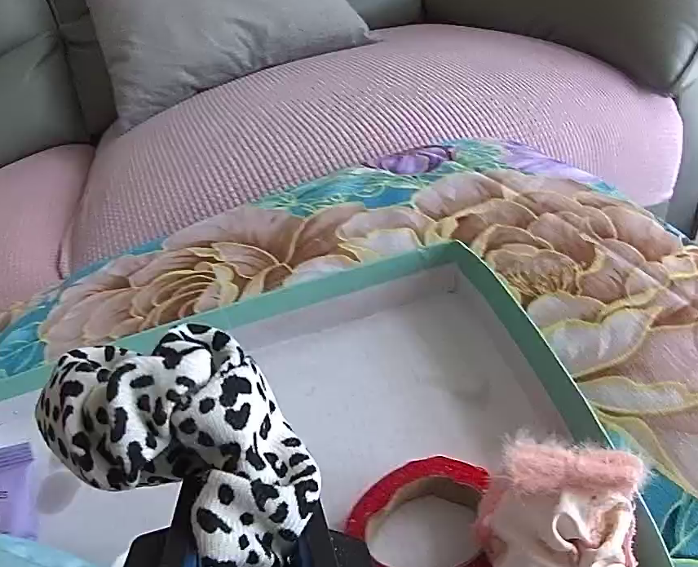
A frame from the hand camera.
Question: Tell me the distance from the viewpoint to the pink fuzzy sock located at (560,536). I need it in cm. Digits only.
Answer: 11.3

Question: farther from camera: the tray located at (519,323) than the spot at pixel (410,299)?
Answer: no

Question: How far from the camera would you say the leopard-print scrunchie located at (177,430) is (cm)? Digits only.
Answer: 9.1

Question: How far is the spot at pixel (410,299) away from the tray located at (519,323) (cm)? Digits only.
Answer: 6.5

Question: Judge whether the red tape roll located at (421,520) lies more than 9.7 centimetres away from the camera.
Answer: yes

